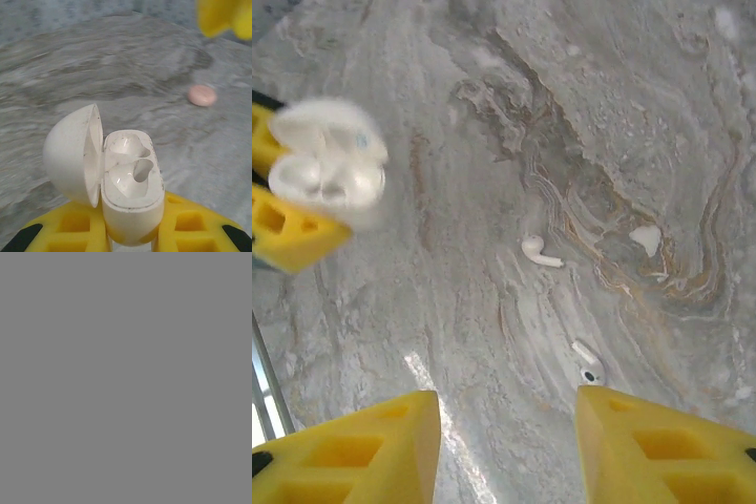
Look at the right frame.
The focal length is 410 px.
[INFO] in-plane offset from the tool axis to the held case located at (329, 162): Left 0.070 m, up 0.035 m.
